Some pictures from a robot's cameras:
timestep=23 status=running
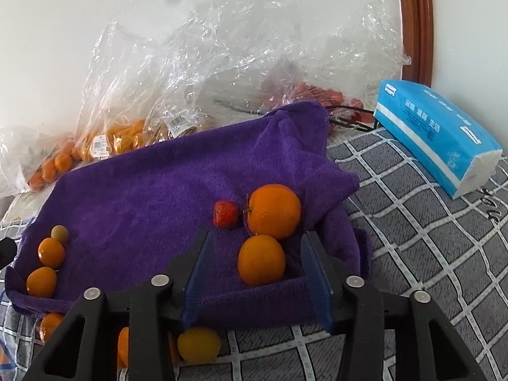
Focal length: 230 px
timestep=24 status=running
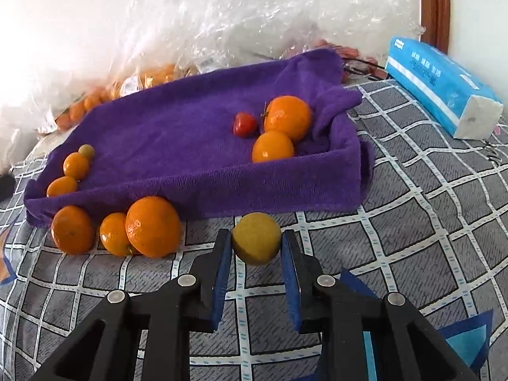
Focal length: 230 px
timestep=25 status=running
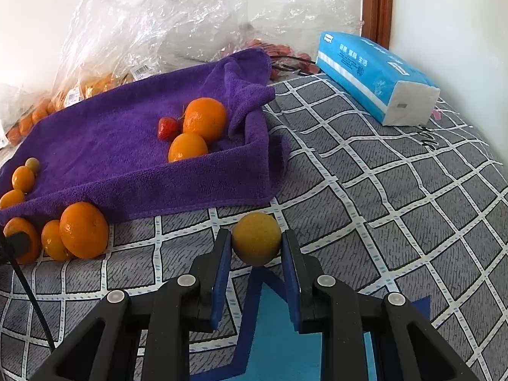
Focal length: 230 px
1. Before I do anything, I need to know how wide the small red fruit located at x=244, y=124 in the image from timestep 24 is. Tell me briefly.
The small red fruit located at x=244, y=124 in the image from timestep 24 measures 2.2 cm across.
